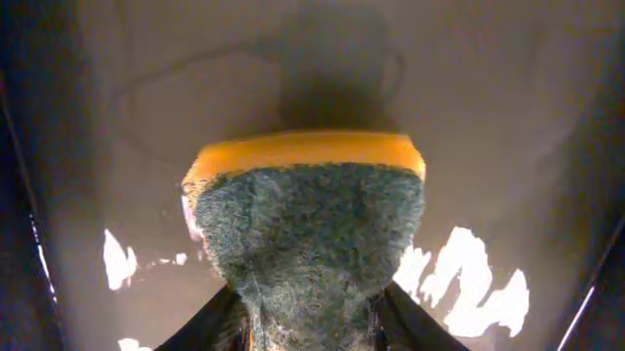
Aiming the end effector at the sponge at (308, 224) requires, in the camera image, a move up.
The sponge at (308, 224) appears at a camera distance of 6.8 centimetres.
